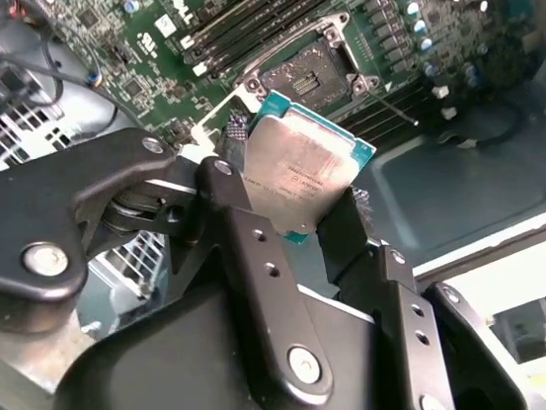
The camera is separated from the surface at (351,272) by 12.9cm.
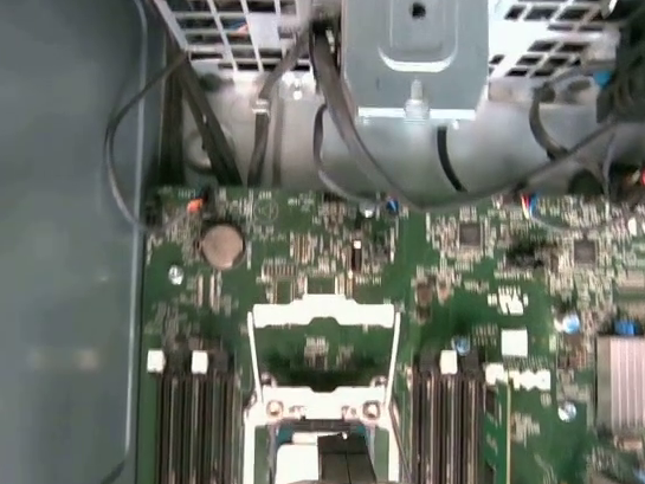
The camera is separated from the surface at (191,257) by 23.3cm.
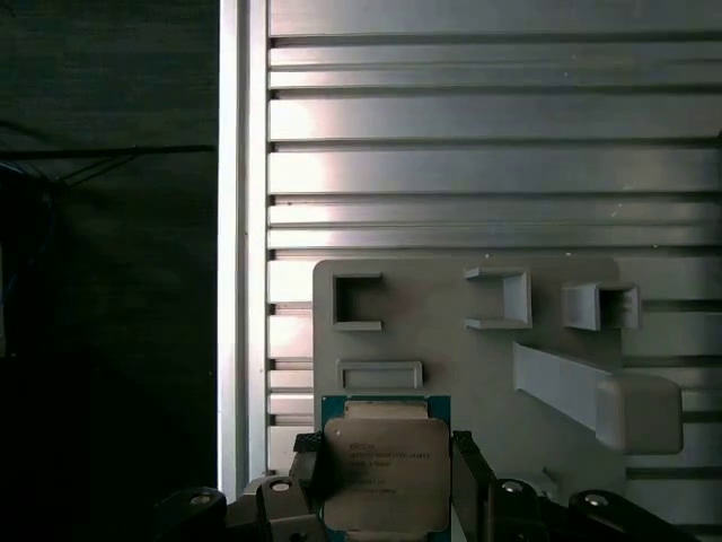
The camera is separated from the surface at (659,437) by 17.4cm.
